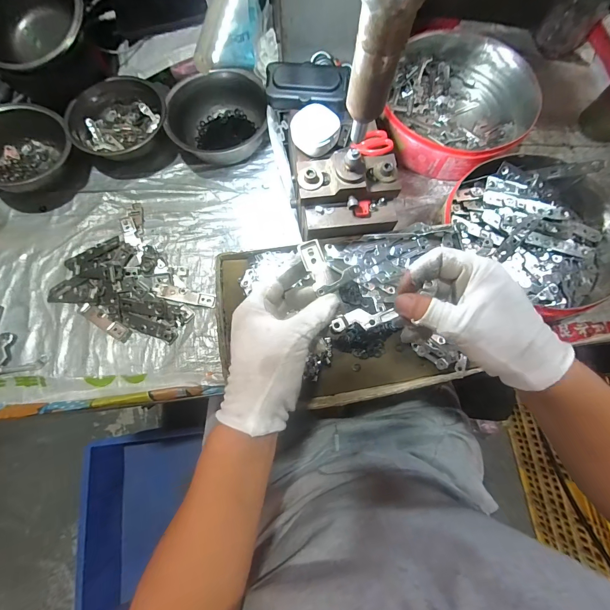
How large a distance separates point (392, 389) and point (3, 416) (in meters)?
0.472

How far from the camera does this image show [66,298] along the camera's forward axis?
17.34 inches

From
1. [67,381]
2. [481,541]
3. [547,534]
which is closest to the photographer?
[481,541]

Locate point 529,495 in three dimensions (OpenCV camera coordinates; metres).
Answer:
(0.688, 0.582, 0.960)

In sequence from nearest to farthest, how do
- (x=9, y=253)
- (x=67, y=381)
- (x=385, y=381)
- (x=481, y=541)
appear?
1. (x=481, y=541)
2. (x=385, y=381)
3. (x=67, y=381)
4. (x=9, y=253)

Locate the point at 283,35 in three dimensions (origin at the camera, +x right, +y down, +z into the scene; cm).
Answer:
(-2.7, -34.0, 39.7)

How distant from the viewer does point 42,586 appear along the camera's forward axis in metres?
0.906

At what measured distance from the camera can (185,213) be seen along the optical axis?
1.597 feet

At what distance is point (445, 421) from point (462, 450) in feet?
0.146

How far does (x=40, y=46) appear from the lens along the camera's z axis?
0.482m

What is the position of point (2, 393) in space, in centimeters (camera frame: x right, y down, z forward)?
(-38.2, 11.2, 39.6)

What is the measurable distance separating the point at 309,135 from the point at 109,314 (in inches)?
13.97

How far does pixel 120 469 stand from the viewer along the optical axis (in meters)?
0.959

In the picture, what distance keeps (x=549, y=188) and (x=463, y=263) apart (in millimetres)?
368

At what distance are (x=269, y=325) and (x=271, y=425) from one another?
0.254ft

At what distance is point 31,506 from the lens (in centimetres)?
95.1

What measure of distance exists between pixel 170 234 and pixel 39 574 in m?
1.139

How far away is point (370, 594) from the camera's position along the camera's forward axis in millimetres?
216

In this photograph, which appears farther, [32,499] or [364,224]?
[32,499]

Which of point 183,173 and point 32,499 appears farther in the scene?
point 32,499

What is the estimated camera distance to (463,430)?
49.2cm

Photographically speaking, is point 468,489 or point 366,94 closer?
point 366,94

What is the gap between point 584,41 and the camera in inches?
22.48
